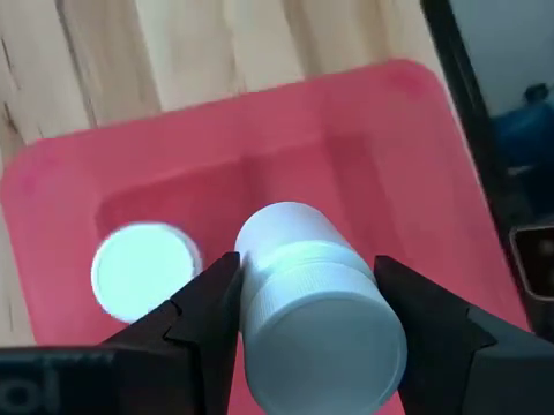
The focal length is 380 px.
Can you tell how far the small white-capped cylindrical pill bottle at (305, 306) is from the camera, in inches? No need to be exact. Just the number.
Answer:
3
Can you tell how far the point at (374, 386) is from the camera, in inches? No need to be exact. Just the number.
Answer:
3
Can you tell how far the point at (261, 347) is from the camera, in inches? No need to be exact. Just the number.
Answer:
3
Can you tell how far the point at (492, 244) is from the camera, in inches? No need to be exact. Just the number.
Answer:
6
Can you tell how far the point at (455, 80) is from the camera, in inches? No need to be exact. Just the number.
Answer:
10
